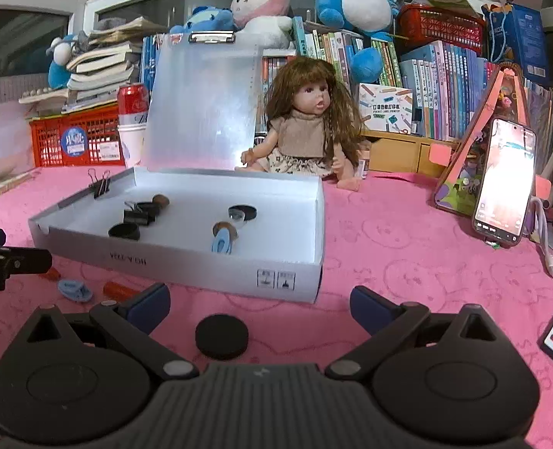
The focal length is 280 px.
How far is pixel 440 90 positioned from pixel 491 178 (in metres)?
0.32

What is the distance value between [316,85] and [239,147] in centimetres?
18.3

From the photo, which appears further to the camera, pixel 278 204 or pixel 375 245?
pixel 278 204

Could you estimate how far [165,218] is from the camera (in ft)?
1.05

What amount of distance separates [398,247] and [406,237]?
3.1 centimetres

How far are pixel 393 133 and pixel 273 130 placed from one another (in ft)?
0.82

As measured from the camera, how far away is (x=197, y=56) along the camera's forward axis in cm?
51.2

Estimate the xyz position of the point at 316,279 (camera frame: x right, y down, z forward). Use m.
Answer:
(0.028, 0.038, 0.194)

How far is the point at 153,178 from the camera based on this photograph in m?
0.43

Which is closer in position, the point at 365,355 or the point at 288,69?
the point at 365,355

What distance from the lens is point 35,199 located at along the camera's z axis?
376 millimetres

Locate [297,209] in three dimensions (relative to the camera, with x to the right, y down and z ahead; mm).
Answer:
(27, -19, 364)

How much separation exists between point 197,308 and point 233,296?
0.097ft

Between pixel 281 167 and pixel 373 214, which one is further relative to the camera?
pixel 281 167

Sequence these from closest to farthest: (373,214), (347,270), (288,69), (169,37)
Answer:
1. (347,270)
2. (373,214)
3. (288,69)
4. (169,37)

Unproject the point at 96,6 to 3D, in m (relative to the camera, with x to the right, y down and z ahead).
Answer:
(-0.614, -0.755, 0.619)

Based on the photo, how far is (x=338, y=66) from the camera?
0.55 meters

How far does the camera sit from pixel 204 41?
0.50 metres

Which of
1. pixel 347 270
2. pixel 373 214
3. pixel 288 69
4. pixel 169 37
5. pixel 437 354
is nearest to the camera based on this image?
pixel 437 354

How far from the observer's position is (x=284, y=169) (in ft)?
1.71

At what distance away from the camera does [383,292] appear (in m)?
0.22

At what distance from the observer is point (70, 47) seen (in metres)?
0.50

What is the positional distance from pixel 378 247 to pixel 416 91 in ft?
1.39
